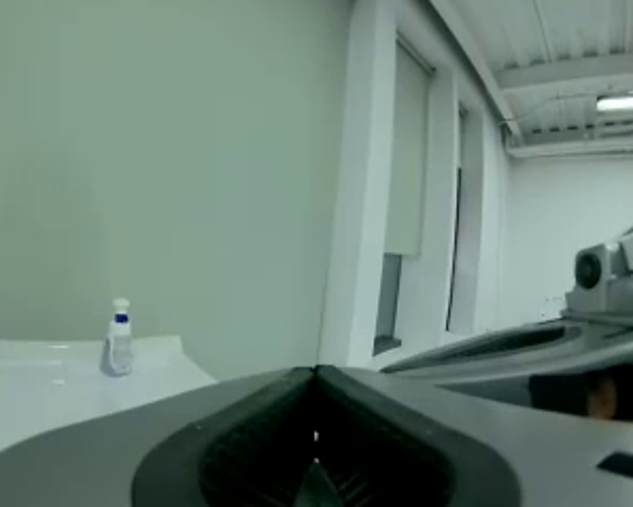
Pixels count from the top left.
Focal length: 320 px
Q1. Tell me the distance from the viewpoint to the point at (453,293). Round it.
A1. Its depth is about 264 centimetres.

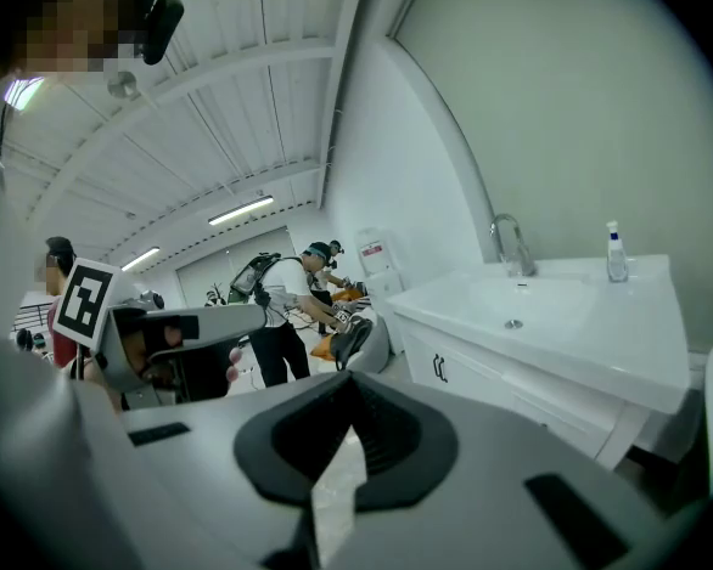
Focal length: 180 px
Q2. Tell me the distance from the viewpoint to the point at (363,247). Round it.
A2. Its depth is about 181 centimetres.

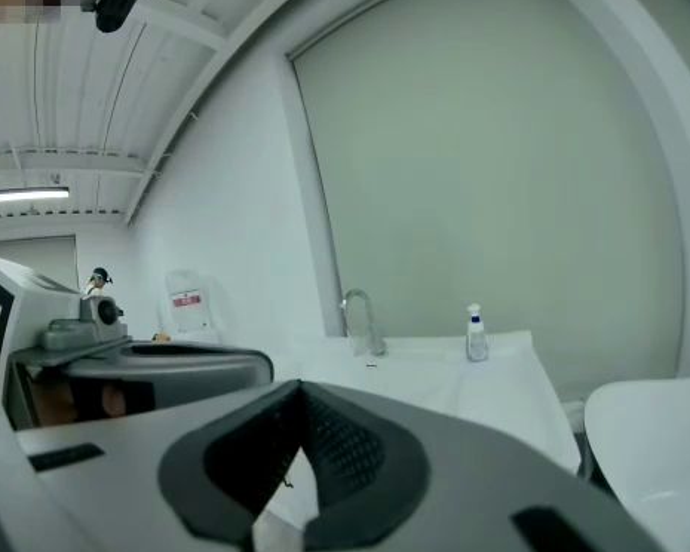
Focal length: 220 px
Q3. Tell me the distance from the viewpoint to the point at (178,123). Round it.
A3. Its depth is about 141 centimetres.

